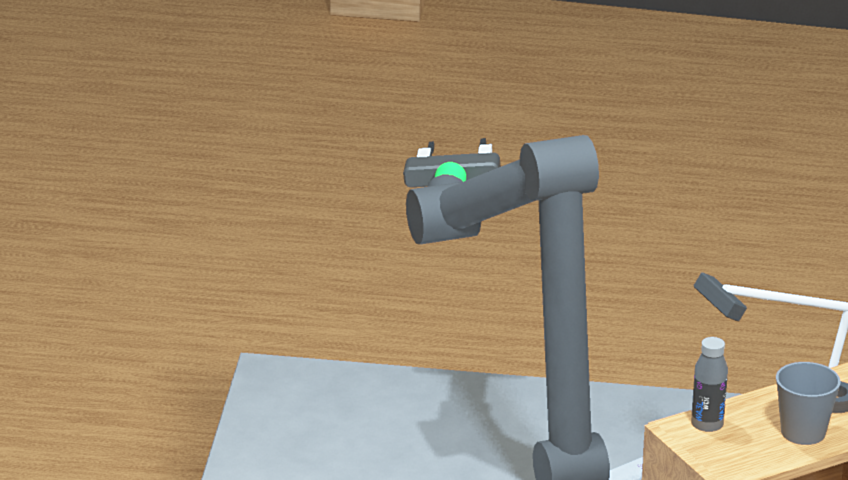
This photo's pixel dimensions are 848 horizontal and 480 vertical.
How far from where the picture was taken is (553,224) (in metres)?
4.97

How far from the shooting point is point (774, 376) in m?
6.79

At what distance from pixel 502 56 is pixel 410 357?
127.1cm

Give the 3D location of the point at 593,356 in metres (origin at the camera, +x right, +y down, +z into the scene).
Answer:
(0.323, 0.222, 6.839)

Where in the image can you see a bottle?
[710,387]

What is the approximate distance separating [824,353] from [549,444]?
6.167 feet

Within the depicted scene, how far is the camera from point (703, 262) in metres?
7.15

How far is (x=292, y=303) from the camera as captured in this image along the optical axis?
22.910ft

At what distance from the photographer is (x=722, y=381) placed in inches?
188.29

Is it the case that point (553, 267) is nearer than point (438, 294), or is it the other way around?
point (553, 267)

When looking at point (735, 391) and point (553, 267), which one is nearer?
point (553, 267)

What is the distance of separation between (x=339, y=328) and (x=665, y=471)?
2160 millimetres

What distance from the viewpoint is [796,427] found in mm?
4779

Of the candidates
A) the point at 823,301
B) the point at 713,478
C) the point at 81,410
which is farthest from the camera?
the point at 81,410

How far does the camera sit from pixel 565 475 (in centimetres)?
506.8

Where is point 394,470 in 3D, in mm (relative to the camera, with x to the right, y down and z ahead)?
(-43, 338, 5263)

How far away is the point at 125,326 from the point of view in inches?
271.49

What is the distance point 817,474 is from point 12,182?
2.75 metres
